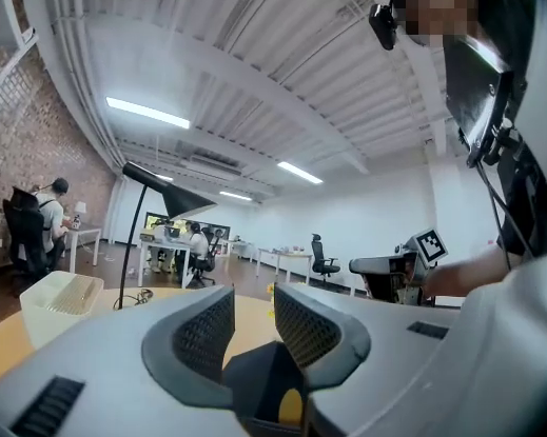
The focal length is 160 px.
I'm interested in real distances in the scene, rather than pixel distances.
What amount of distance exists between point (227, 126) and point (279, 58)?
1.536 metres

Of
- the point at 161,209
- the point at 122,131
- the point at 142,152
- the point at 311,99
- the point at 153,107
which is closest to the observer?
the point at 153,107

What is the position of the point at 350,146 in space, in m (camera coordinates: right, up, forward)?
(1.446, 1.285, 2.636)

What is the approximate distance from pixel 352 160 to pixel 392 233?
1573 millimetres

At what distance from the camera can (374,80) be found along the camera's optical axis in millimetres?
1326

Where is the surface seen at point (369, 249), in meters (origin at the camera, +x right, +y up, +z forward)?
(1.905, -0.639, 2.978)

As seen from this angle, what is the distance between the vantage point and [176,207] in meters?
0.379

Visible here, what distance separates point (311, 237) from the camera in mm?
4072

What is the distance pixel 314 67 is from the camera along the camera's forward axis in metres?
1.314

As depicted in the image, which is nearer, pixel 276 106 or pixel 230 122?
pixel 276 106

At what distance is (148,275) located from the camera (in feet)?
7.719

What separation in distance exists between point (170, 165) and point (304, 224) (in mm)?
3951

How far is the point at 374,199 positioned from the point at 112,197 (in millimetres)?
6908

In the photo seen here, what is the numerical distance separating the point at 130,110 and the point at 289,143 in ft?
8.671

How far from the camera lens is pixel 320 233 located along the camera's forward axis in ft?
12.751

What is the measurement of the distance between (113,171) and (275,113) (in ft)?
15.659

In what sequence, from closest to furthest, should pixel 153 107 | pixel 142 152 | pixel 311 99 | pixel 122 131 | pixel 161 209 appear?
pixel 153 107 → pixel 311 99 → pixel 122 131 → pixel 142 152 → pixel 161 209

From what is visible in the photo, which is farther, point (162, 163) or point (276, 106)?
point (162, 163)

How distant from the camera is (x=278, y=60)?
125.7cm

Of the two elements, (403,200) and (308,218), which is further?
(308,218)

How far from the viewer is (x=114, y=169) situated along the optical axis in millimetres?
3147

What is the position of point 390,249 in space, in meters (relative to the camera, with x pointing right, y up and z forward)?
(2.179, -0.614, 2.675)

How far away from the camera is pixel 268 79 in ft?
4.890
